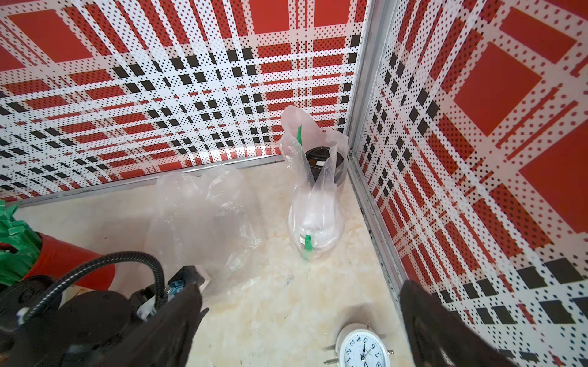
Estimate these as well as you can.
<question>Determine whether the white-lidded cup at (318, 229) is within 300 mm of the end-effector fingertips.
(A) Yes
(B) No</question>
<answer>(A)</answer>
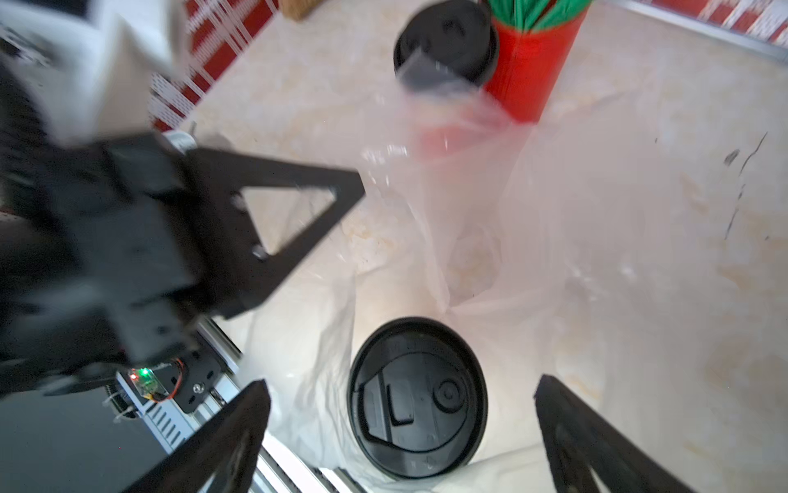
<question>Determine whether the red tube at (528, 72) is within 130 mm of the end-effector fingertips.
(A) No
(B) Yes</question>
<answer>(A)</answer>
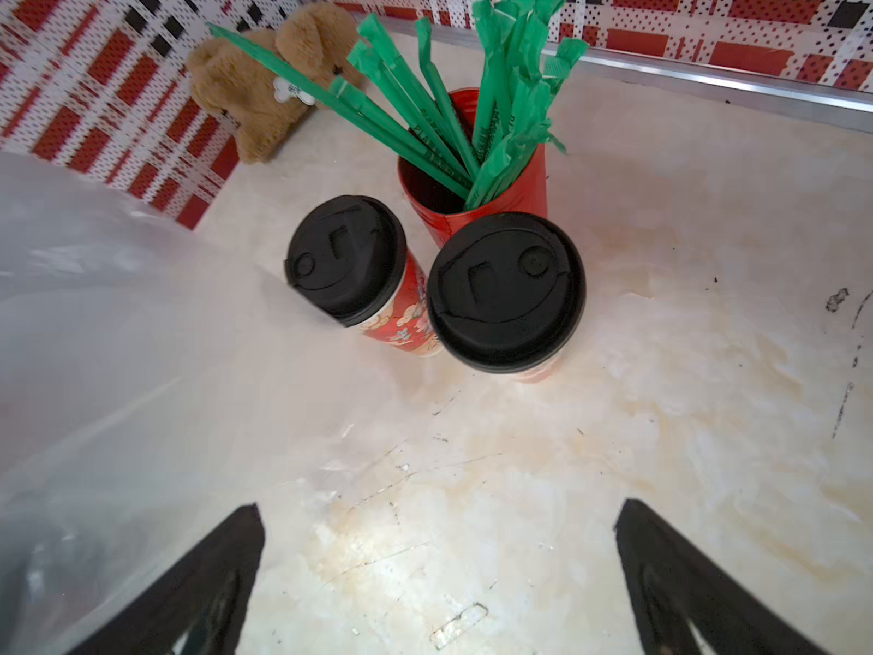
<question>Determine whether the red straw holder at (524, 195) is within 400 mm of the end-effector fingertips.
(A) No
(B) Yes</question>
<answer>(B)</answer>
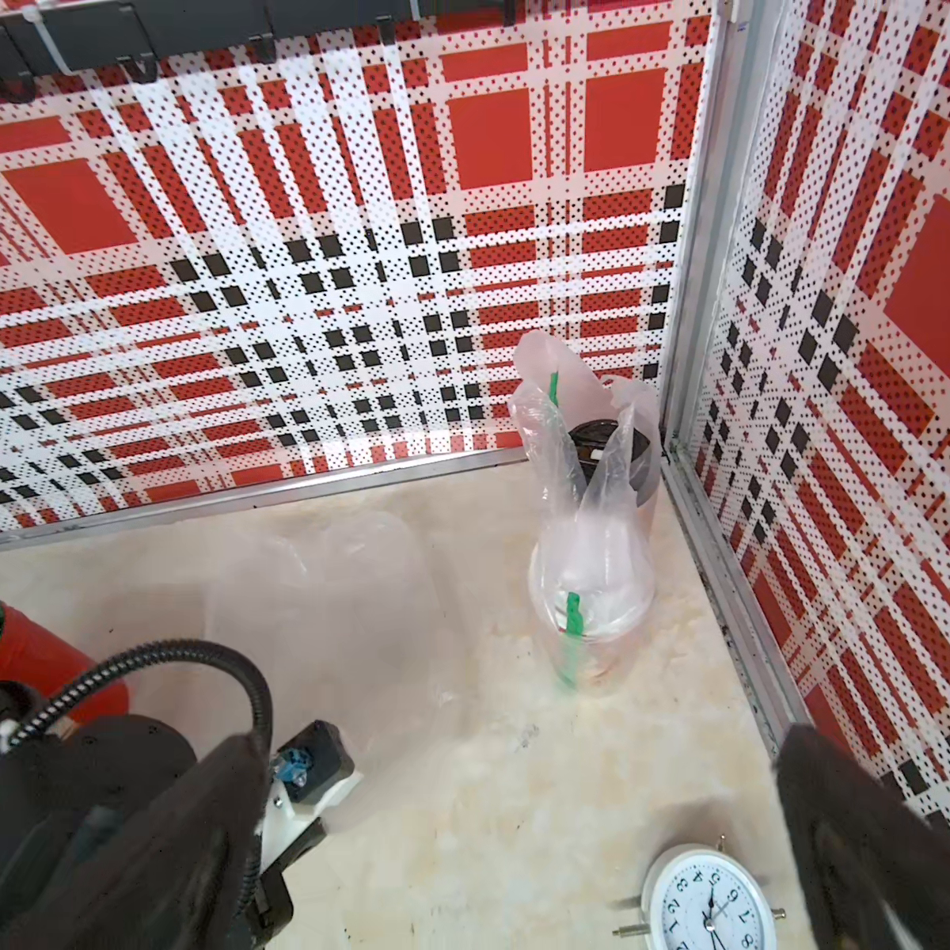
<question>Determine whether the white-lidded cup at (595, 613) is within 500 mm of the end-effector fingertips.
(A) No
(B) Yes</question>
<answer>(B)</answer>
